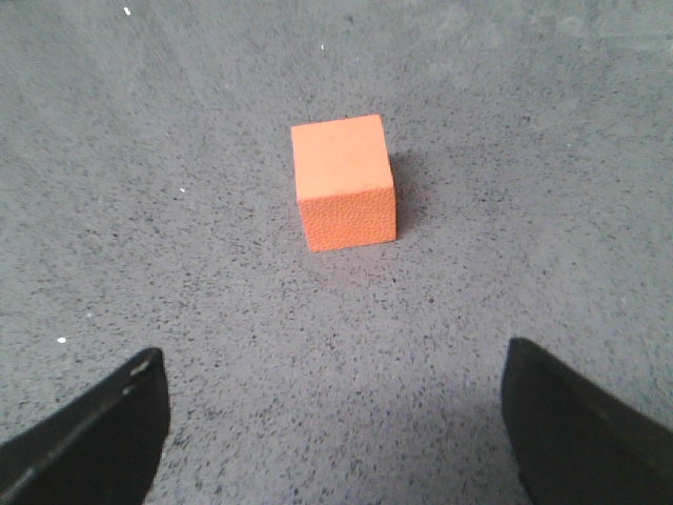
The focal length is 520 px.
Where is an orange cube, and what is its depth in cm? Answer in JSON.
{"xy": [342, 163], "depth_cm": 31.6}
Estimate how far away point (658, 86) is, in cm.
40.5
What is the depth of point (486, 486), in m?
0.267
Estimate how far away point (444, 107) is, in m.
0.416
